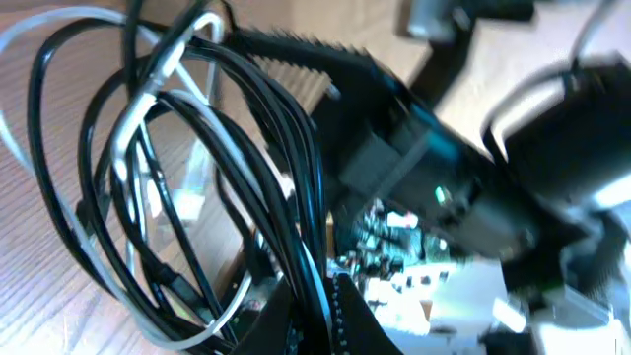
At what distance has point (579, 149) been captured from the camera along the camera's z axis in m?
0.145

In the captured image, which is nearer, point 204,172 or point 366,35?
point 204,172

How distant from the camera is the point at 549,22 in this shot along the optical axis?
2.057 ft

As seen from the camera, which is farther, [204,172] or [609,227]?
[204,172]

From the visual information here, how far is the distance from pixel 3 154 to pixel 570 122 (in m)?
0.324

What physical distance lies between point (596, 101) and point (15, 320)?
0.363 meters

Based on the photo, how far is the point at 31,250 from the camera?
0.729 ft

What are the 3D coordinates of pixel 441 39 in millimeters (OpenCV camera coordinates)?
(60, -67, 154)

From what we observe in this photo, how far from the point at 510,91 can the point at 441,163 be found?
27.23 inches

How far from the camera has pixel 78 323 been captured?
10.25 inches

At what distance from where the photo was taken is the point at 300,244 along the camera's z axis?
7.4cm

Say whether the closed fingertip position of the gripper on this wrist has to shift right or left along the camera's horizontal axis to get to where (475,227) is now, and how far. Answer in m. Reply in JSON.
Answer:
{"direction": "right", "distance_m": 0.091}

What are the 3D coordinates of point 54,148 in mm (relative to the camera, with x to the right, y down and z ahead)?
(-194, -22, 233)

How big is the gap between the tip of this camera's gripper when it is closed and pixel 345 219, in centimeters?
6.6

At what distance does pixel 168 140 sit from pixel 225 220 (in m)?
0.171

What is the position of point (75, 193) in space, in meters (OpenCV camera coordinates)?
(-0.192, 0.012, 0.251)

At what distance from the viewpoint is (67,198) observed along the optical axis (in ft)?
0.803

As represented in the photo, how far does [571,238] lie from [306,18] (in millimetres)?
690

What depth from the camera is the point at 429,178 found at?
0.553 ft

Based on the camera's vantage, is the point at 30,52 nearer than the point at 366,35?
Yes

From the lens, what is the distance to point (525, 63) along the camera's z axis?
678mm

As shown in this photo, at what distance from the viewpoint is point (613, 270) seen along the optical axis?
0.179m

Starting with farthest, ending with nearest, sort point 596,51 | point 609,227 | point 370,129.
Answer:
point 596,51, point 609,227, point 370,129

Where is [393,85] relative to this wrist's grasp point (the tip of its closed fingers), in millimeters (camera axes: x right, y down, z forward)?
(37, -78, 57)

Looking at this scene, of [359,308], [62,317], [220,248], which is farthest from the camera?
[220,248]

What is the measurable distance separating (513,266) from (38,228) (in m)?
0.322

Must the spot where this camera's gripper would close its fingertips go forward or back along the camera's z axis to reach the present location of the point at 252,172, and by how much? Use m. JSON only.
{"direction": "back", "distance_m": 0.017}
